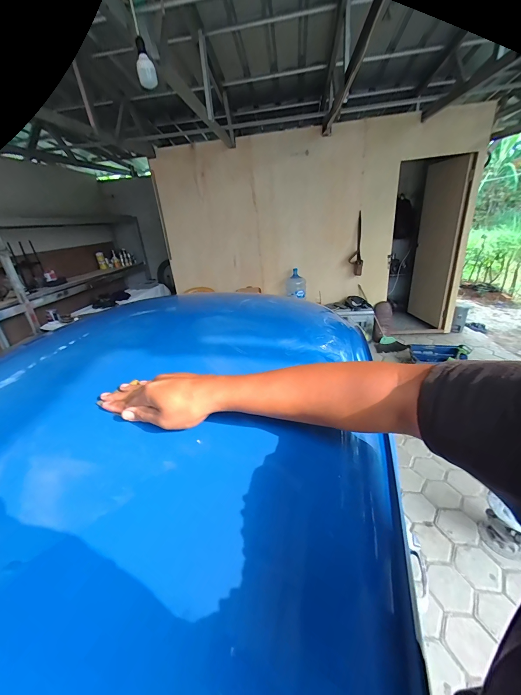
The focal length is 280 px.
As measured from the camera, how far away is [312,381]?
379 millimetres

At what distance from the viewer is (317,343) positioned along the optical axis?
70.0cm

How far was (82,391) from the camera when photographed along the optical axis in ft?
1.67

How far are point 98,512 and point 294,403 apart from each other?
266 mm

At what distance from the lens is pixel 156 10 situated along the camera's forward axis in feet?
3.32

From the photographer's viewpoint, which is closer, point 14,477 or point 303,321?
point 14,477

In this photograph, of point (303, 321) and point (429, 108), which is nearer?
point (303, 321)

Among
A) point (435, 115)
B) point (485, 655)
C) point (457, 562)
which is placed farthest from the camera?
point (435, 115)

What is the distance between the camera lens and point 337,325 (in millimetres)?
884

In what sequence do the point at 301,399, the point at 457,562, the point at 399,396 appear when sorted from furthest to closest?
the point at 457,562, the point at 301,399, the point at 399,396

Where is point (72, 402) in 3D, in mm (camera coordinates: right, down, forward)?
(-322, 94, 483)

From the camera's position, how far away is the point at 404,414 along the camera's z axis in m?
0.35

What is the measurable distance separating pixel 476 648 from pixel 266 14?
330.7 centimetres

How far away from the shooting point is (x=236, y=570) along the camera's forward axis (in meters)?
0.29

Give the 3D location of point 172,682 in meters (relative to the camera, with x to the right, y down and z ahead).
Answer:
(-0.092, 0.352, 0.296)

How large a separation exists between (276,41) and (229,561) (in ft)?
9.10

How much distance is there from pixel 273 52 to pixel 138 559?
2.87 meters

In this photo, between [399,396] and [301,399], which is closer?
[399,396]

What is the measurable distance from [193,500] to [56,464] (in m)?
0.20

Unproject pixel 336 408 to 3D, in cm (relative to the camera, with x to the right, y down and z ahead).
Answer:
(10.0, 8.0, 36.8)

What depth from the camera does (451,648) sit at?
3.704ft

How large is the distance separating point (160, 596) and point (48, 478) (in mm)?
216

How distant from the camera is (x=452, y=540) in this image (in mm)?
1471
